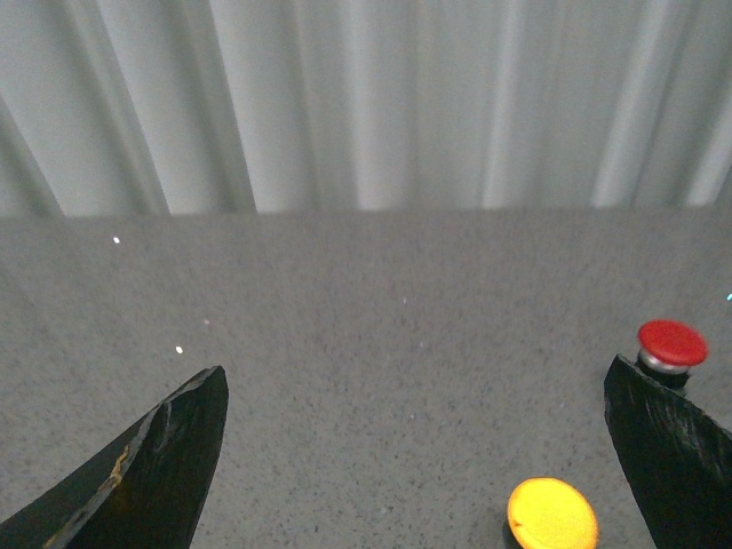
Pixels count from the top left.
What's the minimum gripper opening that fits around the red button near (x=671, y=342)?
~1.5 inches.
